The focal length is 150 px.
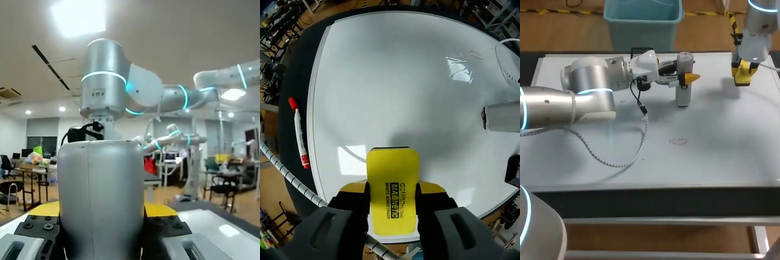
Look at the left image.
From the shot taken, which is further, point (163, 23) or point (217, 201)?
point (217, 201)

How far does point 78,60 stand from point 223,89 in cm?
244.9

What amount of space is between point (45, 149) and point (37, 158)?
340.0cm

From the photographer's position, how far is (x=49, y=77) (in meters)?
2.610

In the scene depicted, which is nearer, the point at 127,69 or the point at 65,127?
the point at 127,69

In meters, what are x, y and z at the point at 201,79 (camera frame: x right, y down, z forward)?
(0.306, -0.212, 0.529)

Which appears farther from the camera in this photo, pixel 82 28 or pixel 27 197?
pixel 27 197

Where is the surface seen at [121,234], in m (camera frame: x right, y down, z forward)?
(-0.002, 0.055, 0.063)

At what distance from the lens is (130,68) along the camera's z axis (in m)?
0.315

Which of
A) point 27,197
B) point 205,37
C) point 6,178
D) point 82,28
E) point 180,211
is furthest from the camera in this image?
point 6,178

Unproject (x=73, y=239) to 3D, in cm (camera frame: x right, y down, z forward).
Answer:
(-2.9, 6.2, 6.0)

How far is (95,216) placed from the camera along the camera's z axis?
2.43 inches

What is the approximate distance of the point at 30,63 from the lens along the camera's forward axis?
1.992 metres

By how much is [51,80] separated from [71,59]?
2.957 feet

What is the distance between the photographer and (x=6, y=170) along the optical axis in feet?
11.888

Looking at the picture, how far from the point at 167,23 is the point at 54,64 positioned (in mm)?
2052

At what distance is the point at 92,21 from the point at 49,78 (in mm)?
1803

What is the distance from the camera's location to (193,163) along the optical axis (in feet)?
6.357

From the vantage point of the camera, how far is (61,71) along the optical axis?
249.9 centimetres

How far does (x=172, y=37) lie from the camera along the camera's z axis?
1.807 m

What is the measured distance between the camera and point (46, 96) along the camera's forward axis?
135.62 inches

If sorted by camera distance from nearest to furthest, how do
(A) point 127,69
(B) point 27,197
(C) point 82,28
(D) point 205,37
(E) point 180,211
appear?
(A) point 127,69
(E) point 180,211
(C) point 82,28
(D) point 205,37
(B) point 27,197

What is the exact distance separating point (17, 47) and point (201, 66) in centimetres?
327.8
